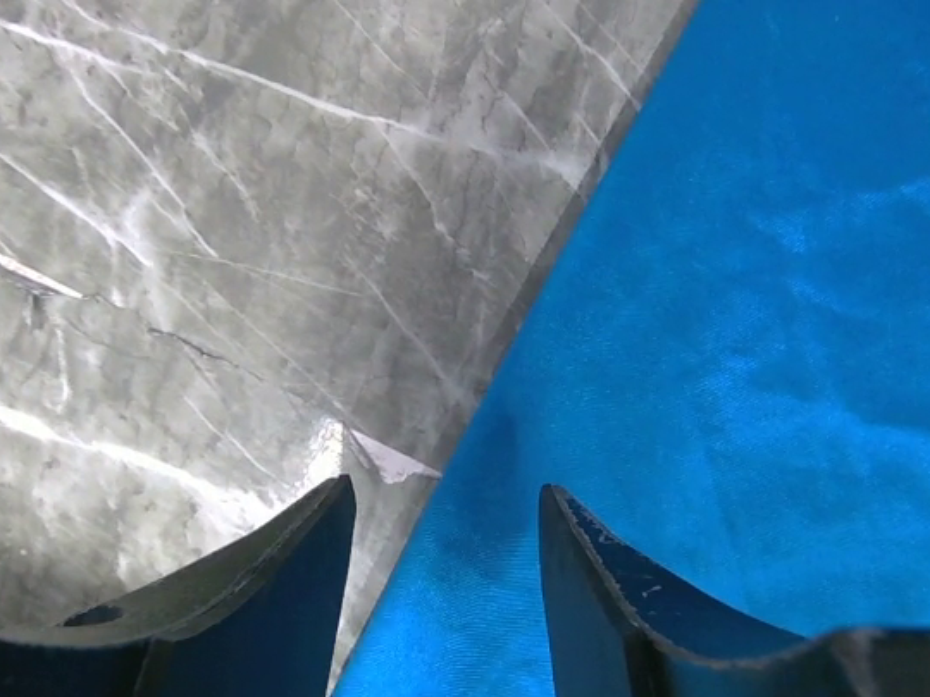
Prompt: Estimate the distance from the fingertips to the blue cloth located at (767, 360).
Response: 103 mm

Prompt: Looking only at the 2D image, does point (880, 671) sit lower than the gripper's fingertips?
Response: yes

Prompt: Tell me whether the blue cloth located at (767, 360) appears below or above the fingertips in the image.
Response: above

